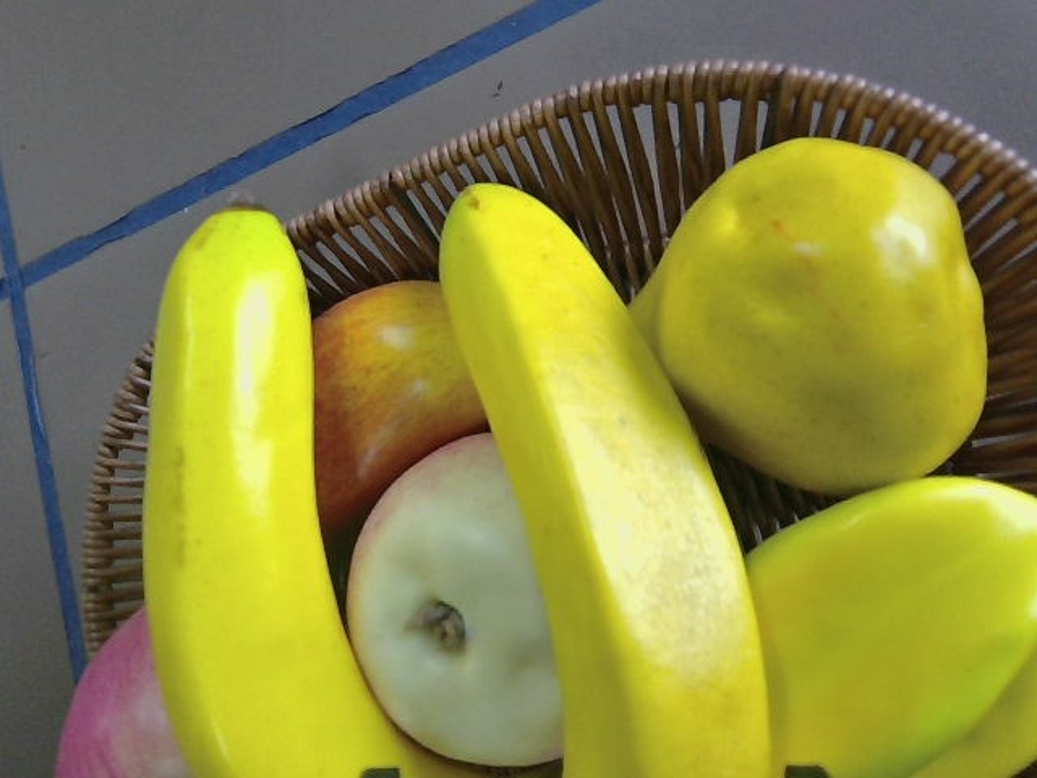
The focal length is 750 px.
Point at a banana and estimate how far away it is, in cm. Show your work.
Location: (632, 535)
Edge pixels: (520, 505), (705, 458)
Span in the image = sqrt((705 - 520)^2 + (505 - 458)^2) = 191 px
True span ≈ 3.8 cm
Depth = focal length * true span / span in the image = 750 * 3.8 / 191 = 14.9 cm
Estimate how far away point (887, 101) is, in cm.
16.7
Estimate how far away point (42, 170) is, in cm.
33.2
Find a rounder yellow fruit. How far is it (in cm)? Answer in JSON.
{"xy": [807, 312], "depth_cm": 13.6}
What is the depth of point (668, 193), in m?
0.208
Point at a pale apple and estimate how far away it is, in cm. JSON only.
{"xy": [444, 598], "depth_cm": 16.7}
